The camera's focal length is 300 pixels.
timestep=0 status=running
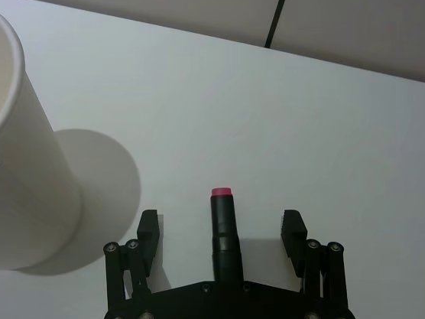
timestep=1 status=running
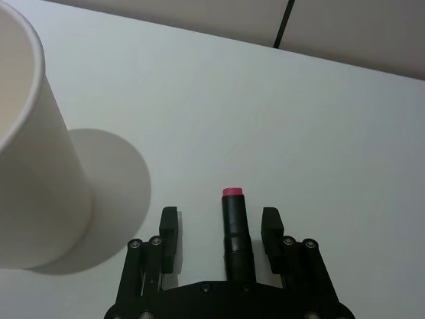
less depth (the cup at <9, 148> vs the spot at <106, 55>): the cup at <9, 148>
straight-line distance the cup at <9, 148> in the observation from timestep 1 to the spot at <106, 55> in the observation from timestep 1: 6 in
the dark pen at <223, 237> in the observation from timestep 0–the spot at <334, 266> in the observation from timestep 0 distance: 2 in
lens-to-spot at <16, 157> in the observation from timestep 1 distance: 3 in
